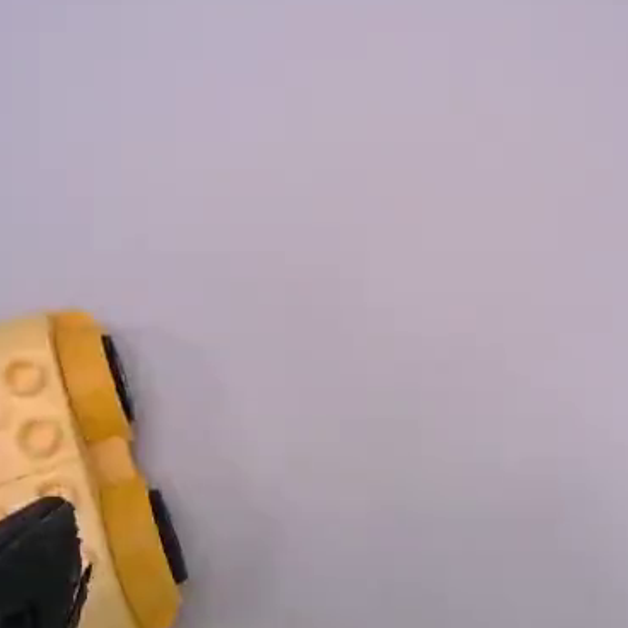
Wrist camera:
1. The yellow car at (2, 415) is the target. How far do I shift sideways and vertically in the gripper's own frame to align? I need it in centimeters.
left by 9.8 cm; down by 2.7 cm
